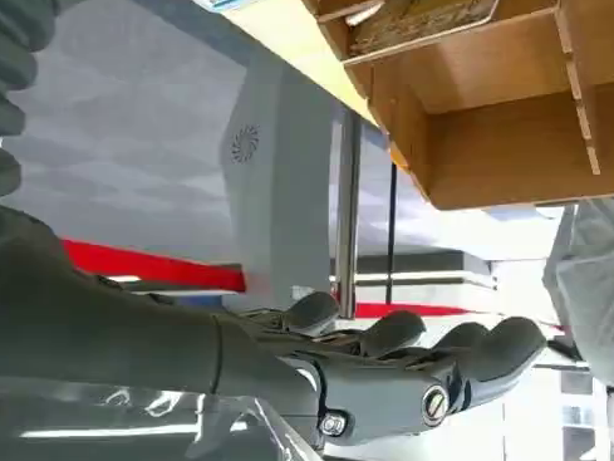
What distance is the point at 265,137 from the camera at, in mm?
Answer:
approx. 1300 mm
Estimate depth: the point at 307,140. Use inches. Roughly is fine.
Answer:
approx. 53 in
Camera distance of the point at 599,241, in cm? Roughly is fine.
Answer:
approx. 69 cm
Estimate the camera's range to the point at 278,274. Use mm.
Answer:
approx. 1221 mm
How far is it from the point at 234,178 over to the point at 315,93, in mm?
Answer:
approx. 307 mm
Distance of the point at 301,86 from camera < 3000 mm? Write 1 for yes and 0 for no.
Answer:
1
